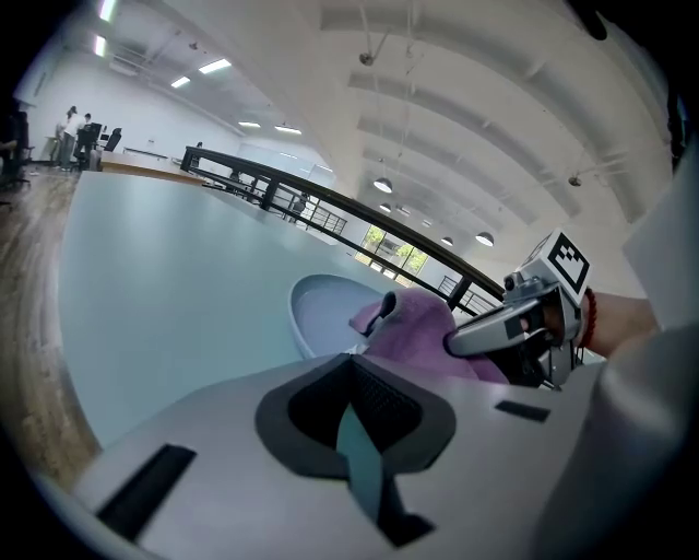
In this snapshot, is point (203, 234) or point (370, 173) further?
point (370, 173)

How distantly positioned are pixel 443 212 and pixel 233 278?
697.0 cm

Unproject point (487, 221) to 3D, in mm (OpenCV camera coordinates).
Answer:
(4667, -1854, 4456)

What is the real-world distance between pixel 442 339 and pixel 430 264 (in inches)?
273.11

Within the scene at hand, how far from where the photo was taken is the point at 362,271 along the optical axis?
0.619 metres

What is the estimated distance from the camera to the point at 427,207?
579.5 cm

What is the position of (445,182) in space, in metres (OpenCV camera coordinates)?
(2.907, -2.865, 4.201)

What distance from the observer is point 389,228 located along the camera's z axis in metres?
0.900

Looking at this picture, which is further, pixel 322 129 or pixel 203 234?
pixel 322 129

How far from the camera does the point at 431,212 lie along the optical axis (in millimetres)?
5927

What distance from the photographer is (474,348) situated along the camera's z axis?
119 millimetres

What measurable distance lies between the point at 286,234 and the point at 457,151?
476.3 centimetres

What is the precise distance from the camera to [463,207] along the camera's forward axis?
4.658 metres

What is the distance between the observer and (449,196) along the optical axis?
182.16 inches

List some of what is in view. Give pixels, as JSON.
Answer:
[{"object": "cloth", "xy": [421, 328]}]

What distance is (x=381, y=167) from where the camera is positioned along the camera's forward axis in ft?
17.198

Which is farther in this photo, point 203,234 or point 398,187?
point 398,187

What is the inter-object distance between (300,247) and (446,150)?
4825 mm
